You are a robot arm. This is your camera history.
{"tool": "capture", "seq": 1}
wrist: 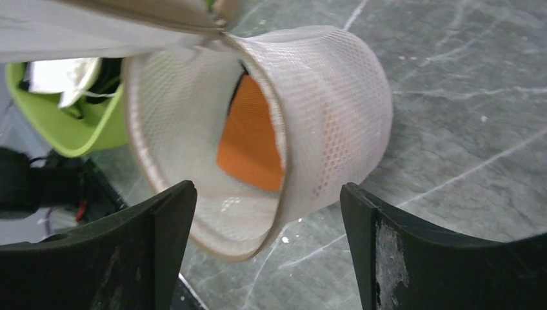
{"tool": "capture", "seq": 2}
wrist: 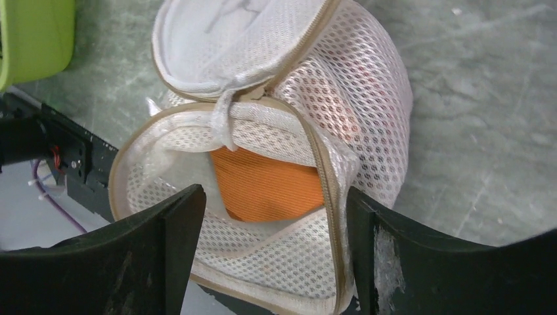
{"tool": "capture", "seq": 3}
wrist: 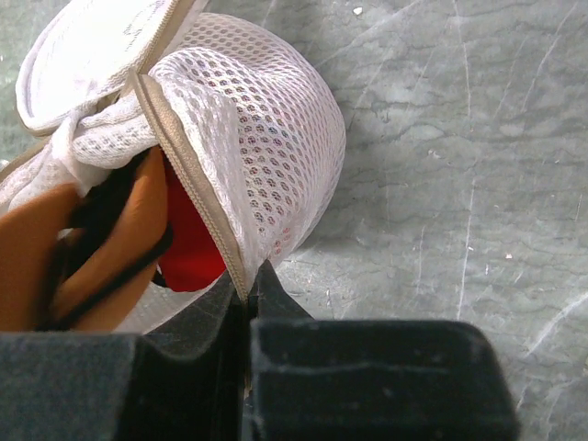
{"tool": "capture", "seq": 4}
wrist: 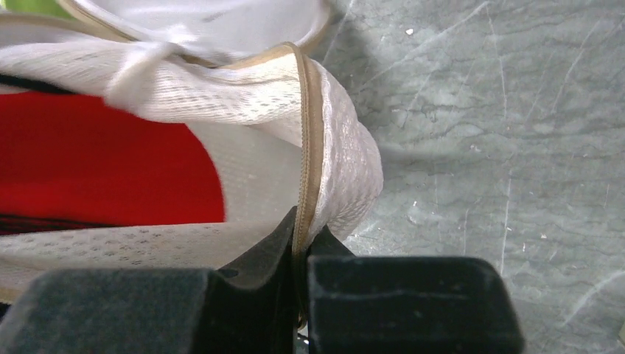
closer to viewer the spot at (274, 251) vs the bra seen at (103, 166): spot at (274, 251)
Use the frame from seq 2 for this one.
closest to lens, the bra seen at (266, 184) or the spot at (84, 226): bra seen at (266, 184)
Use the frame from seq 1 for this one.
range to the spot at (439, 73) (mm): 264
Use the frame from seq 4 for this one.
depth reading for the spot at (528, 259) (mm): 194
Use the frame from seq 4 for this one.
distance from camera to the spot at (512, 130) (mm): 190
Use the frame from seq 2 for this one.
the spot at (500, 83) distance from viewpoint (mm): 188
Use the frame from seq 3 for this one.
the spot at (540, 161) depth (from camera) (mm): 200
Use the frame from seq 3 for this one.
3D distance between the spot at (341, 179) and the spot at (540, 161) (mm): 99
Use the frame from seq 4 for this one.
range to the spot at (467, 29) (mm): 195
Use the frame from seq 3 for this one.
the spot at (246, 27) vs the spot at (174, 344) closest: spot at (174, 344)
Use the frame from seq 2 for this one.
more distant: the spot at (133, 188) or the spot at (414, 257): spot at (133, 188)
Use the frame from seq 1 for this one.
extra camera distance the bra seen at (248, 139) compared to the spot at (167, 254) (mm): 144
